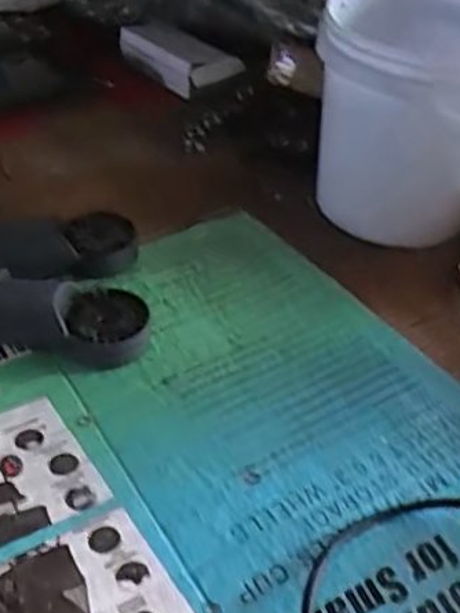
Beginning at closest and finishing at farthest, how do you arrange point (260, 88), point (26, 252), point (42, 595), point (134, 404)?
1. point (42, 595)
2. point (134, 404)
3. point (26, 252)
4. point (260, 88)

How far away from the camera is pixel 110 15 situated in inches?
41.37

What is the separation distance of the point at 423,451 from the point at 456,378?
79 mm

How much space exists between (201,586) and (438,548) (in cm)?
14.2

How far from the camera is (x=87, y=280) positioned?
63.7 centimetres

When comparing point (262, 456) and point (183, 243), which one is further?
point (183, 243)

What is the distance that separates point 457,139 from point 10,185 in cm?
40.6

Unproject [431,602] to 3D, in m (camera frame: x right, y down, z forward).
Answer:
(0.111, 0.164, 0.448)

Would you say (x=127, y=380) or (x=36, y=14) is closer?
(x=127, y=380)

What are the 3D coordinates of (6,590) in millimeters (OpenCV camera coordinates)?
(-124, 157, 429)

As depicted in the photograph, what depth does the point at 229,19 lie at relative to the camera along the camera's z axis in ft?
3.452

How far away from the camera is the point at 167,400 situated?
0.550 m

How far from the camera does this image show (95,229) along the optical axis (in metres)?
0.675

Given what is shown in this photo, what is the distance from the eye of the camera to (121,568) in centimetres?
44.8

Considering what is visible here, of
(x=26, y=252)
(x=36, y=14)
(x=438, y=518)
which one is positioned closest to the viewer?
(x=438, y=518)

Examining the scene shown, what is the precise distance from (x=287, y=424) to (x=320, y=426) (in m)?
0.022

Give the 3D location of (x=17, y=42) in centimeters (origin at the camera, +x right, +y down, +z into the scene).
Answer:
(-25.8, -32.1, 95.4)

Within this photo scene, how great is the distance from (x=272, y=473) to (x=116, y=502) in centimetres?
10.0

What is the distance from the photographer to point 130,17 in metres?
1.006

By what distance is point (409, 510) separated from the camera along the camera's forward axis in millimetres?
491

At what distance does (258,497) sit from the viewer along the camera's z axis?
0.490 metres

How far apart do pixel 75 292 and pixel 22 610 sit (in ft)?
0.810

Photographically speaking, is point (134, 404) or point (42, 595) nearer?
point (42, 595)
